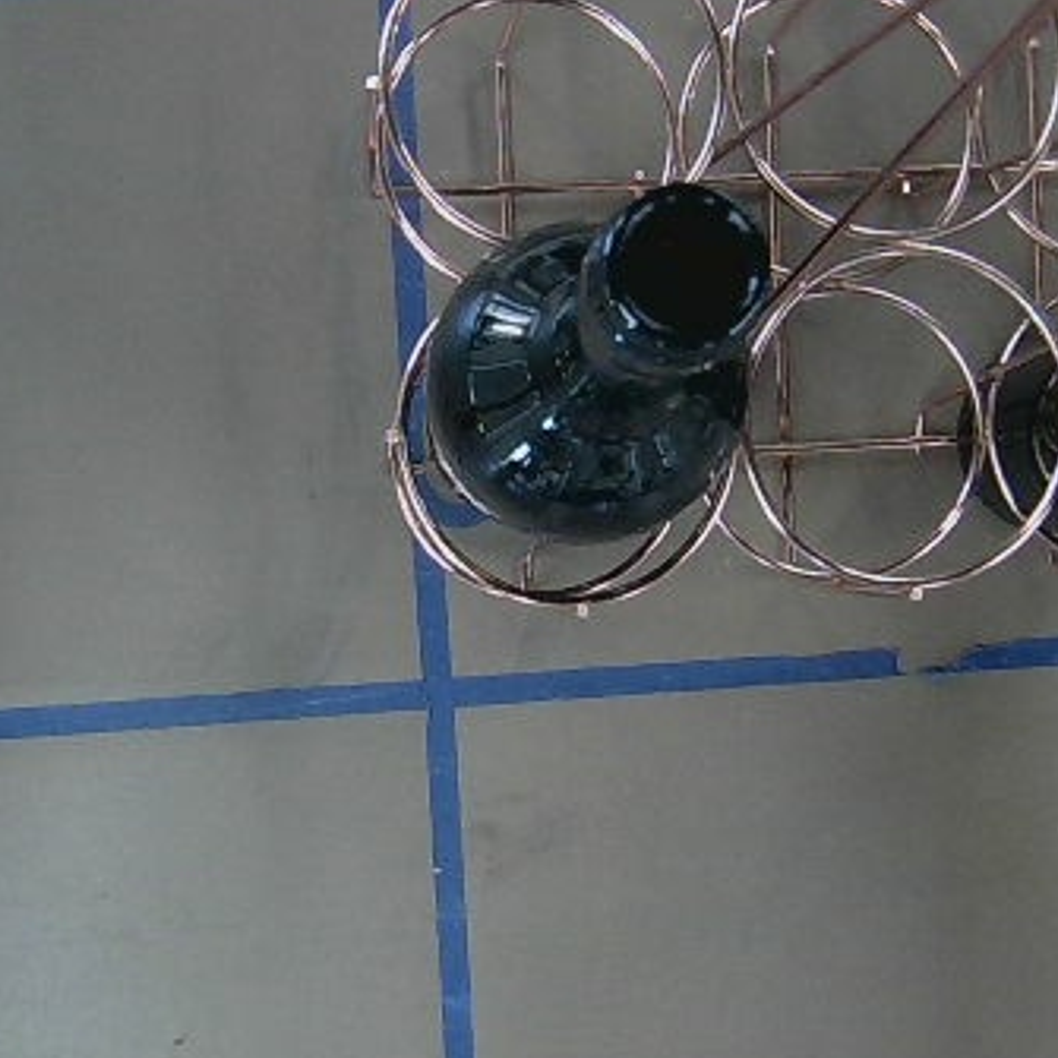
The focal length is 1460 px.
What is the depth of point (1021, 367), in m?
0.425
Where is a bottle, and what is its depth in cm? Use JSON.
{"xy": [633, 437], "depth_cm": 30.6}
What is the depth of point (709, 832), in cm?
48.4
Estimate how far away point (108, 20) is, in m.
0.465
